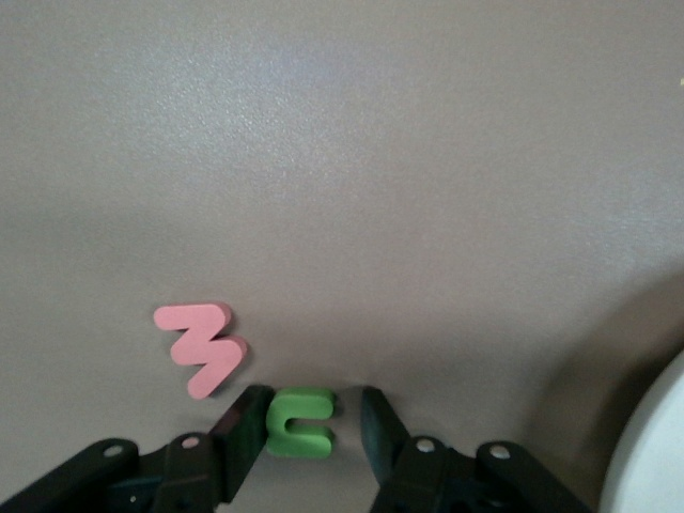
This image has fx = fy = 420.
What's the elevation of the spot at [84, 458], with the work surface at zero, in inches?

It's 2.1 inches up.

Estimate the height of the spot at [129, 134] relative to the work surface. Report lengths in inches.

Its height is 0.0 inches.

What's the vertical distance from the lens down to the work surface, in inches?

The camera is at 6.0 inches.

